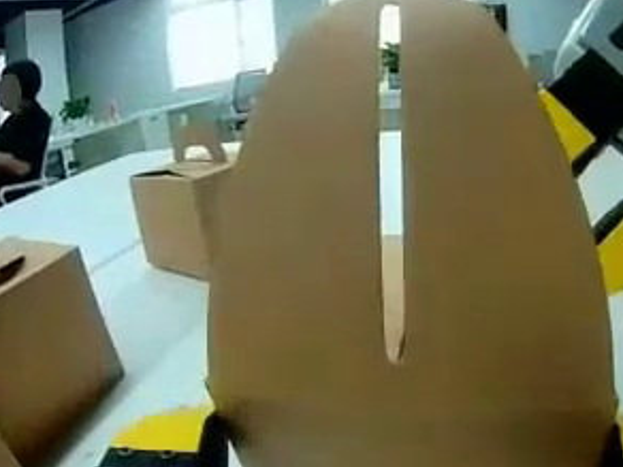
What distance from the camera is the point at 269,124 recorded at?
8.8 centimetres

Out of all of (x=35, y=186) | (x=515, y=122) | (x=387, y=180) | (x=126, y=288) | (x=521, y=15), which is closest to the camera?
(x=515, y=122)

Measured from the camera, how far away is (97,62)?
5378mm

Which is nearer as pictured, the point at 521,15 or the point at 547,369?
the point at 547,369

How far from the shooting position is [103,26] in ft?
17.084

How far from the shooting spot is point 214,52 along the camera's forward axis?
16.481ft

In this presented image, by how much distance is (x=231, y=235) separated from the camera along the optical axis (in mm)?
93

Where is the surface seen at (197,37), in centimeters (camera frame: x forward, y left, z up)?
(502.0, 147.7, 233.2)

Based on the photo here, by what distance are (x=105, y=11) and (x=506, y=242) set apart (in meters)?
6.540

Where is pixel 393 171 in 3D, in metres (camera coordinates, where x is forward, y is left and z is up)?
(0.598, -0.110, 0.083)

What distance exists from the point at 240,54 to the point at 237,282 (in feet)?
17.579

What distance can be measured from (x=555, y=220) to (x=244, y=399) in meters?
0.077

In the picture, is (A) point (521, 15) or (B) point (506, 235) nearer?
(B) point (506, 235)

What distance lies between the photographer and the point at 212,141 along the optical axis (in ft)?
1.200

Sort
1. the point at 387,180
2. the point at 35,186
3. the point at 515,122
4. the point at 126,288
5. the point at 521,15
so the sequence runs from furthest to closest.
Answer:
the point at 521,15 > the point at 35,186 > the point at 387,180 > the point at 126,288 > the point at 515,122

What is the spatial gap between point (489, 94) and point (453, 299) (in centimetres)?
3.8

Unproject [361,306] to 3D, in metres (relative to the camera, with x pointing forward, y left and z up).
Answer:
(0.086, -0.009, -0.014)

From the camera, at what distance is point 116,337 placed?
0.950ft

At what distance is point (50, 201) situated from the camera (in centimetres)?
76.7

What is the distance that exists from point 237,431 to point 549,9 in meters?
4.887

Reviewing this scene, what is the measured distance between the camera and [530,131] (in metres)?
0.072
